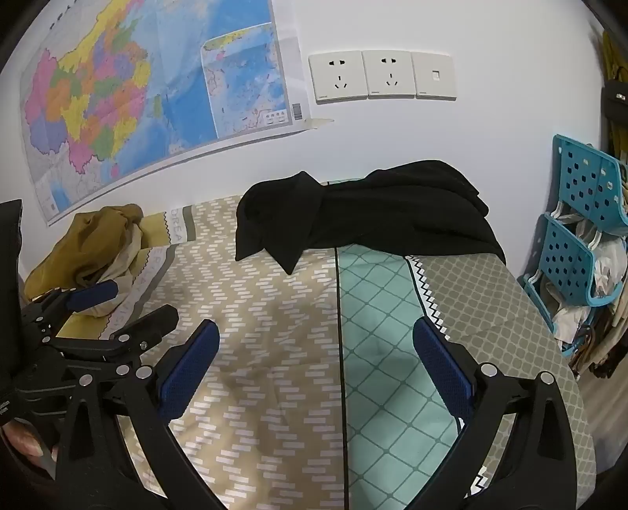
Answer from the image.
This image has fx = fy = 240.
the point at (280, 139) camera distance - 0.377 meters
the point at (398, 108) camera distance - 0.339 meters
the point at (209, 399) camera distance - 0.173 meters
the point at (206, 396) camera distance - 0.175 meters
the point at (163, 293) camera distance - 0.296 meters
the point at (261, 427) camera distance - 0.152 meters
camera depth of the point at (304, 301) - 0.263 meters
